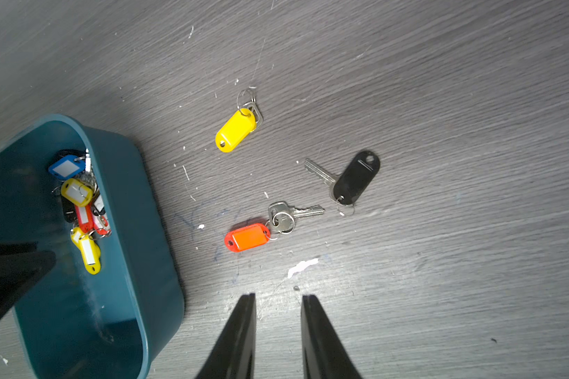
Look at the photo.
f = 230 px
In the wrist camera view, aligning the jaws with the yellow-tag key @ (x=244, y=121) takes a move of 0.041 meters left and 0.029 meters up.
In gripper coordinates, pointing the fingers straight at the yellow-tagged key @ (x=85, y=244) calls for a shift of 0.247 meters left and 0.113 meters down.
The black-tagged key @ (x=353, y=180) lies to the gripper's right.
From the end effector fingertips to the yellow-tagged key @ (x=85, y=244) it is 0.312 meters.
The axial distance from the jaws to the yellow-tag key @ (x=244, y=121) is 0.157 meters.
